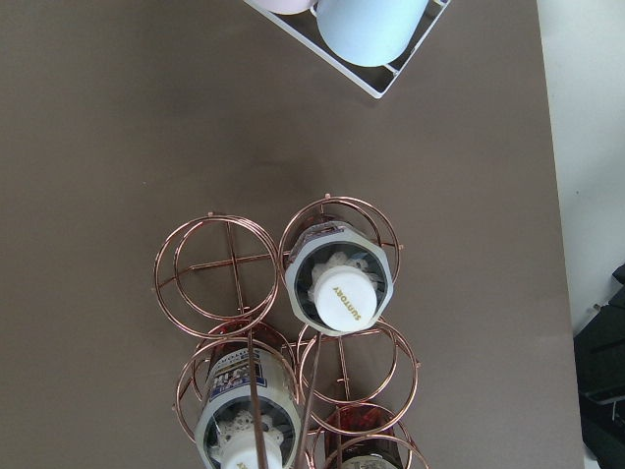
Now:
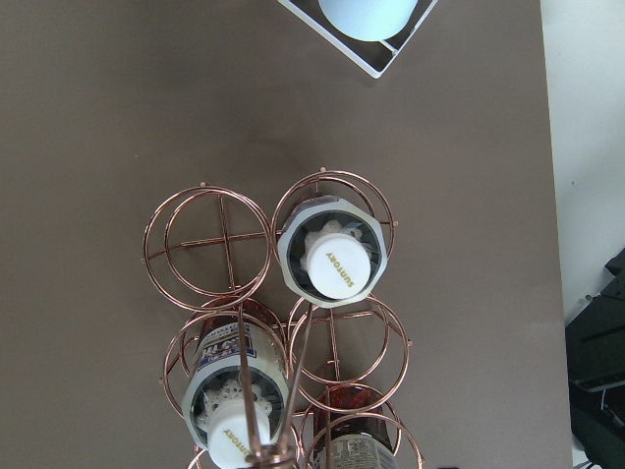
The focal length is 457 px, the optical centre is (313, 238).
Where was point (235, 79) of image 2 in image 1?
[238, 103]
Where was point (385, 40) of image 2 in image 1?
[388, 64]
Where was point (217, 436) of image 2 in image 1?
[231, 468]
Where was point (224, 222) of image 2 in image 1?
[232, 244]
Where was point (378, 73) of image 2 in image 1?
[380, 93]
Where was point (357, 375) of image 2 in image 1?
[367, 393]
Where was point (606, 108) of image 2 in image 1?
[608, 117]
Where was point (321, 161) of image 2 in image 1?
[326, 181]
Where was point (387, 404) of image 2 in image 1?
[398, 423]
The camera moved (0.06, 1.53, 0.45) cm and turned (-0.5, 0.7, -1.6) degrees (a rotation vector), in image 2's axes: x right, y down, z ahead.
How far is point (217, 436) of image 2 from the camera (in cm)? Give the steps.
Match in image 1: (231, 468)
Lens distortion: small
Corrected for the turn = (231, 468) rotated by (0.5, -0.7, 1.6) degrees = (219, 461)
Parallax in y = 461 - 436 = 25 px
Pixels from centre = 461 - 238 = 223 px
Depth = (focal length * move down - pixels from centre * move ahead) / parallax = (457 * 1.53 - 223 * 0.45) / 25 = (699.21 - 100.35) / 25 = 598.86 / 25 = 24.0 cm
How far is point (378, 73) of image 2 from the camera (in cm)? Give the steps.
Match in image 1: (380, 93)
Lens distortion: small
Corrected for the turn = (380, 93) rotated by (0.5, -0.7, 1.6) degrees = (379, 91)
Parallax in y = 91 - 73 = 18 px
Pixels from centre = 91 - 238 = -147 px
Depth = (focal length * move down - pixels from centre * move ahead) / parallax = (457 * 1.53 - (-147) * 0.45) / 18 = (699.21 - (-66.15)) / 18 = 765.36 / 18 = 42.5 cm
